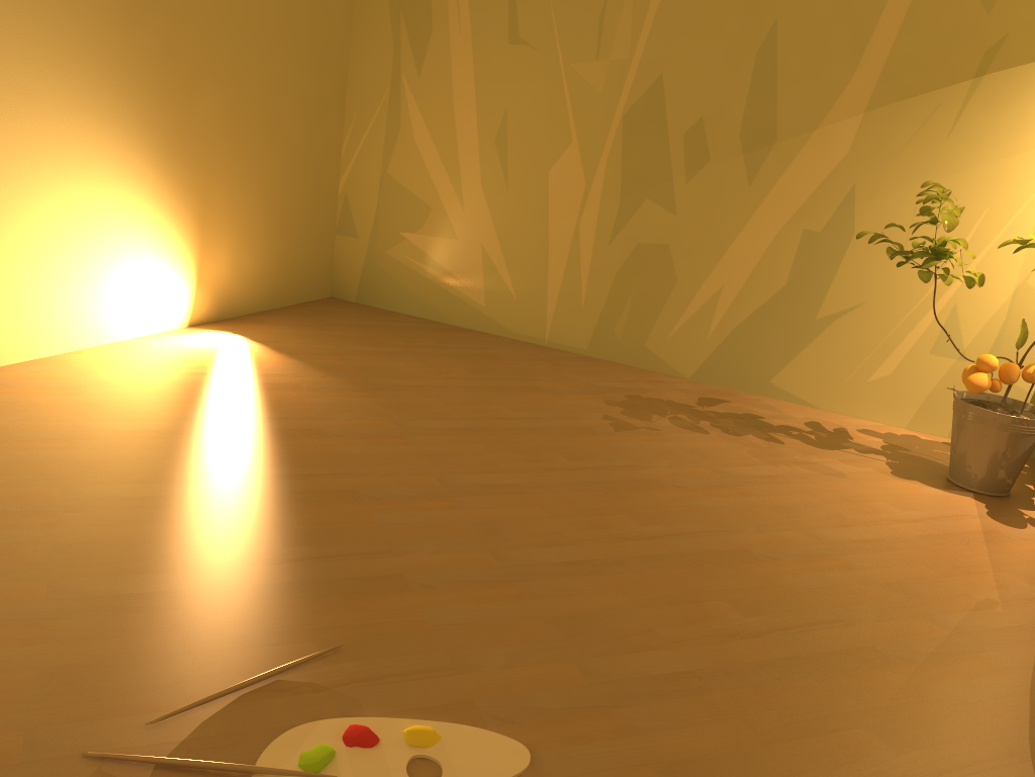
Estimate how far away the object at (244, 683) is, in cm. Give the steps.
Edges: (150, 723), (338, 644)
Physical size ≈ 29.9 cm
Apparent size = √((338 − 150)² + (723 − 644)²) = 204 px
Focal length ≈ 900 px
Depth = focal length × physical size ÷ apparent size = 900 × 29.9 ÷ 204 = 131.9 cm
